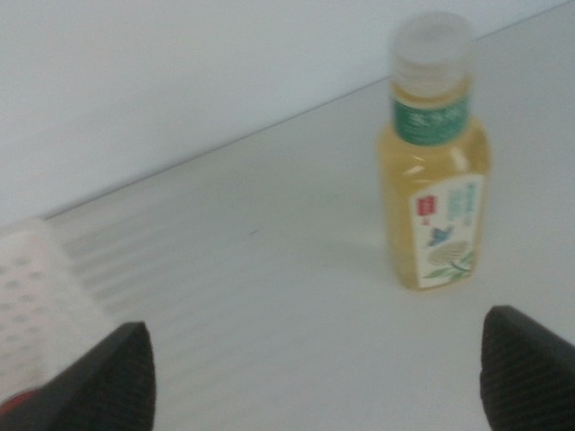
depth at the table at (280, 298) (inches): 17.0
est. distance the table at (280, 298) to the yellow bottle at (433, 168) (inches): 7.4
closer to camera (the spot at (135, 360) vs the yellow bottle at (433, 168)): spot at (135, 360)
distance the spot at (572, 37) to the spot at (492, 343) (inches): 20.5
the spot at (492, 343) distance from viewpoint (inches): 4.3
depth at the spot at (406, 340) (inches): 15.2
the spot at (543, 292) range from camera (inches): 15.1
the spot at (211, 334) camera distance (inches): 16.9
